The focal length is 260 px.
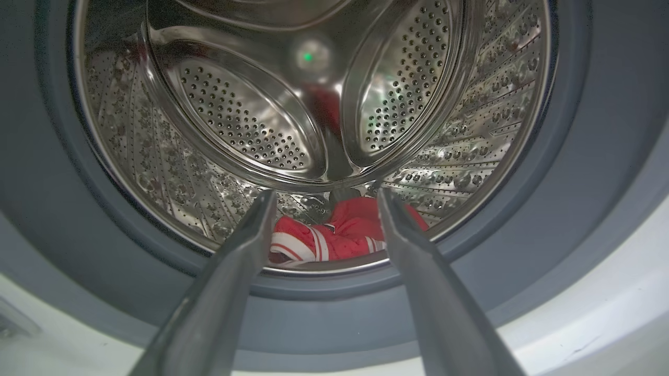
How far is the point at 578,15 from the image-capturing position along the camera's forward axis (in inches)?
4.57

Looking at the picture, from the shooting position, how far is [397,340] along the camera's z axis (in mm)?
195

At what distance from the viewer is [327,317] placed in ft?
0.744

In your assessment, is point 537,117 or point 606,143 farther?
point 537,117

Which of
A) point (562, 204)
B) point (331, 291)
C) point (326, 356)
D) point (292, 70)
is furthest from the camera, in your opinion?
point (292, 70)

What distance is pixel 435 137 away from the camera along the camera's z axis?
484 mm

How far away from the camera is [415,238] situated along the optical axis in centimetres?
7.9

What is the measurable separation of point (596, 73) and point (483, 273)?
5.61 inches

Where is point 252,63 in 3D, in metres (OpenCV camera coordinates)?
(-0.134, -0.197, 0.425)

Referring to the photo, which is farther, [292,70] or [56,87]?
[292,70]

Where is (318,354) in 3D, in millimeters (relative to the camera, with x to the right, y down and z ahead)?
(-11, 136, 199)

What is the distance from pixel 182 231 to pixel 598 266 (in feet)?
1.039

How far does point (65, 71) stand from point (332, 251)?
28.4 centimetres

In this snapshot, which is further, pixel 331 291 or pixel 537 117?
pixel 331 291

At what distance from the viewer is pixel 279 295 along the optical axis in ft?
0.802

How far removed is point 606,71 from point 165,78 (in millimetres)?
530

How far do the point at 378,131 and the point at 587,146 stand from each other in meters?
0.392

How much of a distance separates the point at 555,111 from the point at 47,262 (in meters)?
0.293

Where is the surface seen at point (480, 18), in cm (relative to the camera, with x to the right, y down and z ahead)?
(22.1, -24.5, 37.4)

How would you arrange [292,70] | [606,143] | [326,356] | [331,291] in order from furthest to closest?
1. [292,70]
2. [331,291]
3. [326,356]
4. [606,143]

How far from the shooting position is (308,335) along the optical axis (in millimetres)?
210

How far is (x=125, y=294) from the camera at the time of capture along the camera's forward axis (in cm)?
15.9

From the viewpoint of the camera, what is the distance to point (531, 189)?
0.173 m
